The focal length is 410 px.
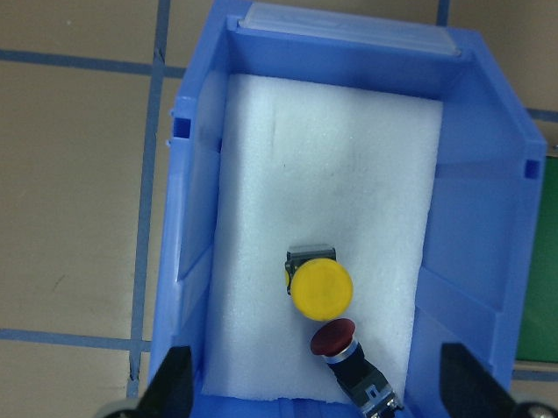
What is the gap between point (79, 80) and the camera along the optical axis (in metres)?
0.339

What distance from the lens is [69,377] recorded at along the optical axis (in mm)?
357

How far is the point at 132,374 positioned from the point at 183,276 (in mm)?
191

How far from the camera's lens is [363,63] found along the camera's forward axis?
0.968ft

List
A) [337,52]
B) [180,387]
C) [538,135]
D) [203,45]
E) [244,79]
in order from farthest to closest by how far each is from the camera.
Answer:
[244,79] > [337,52] > [203,45] > [538,135] > [180,387]

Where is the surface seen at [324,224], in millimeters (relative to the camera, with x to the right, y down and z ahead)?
(36, 13, 325)

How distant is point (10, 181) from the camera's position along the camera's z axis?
0.343 metres

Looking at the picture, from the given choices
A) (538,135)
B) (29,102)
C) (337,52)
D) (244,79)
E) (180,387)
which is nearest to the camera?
(180,387)

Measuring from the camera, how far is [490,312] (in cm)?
23.4

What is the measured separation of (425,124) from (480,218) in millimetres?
99

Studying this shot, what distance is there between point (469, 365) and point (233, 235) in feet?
0.724

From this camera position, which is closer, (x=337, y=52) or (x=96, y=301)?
(x=337, y=52)

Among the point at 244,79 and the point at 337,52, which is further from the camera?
the point at 244,79

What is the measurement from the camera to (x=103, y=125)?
0.343 metres

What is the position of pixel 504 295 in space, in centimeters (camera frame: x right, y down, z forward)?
(12.6, 4.8, 22.5)

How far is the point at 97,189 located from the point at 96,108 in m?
0.068

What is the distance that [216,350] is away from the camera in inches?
12.97

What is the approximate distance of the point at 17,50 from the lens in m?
0.335

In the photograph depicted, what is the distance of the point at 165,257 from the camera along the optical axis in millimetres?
215

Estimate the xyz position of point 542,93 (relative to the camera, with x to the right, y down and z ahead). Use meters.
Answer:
(0.234, -0.103, 0.359)

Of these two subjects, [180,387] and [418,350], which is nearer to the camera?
[180,387]

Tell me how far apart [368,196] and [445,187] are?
0.190 ft

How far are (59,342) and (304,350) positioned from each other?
21.3cm
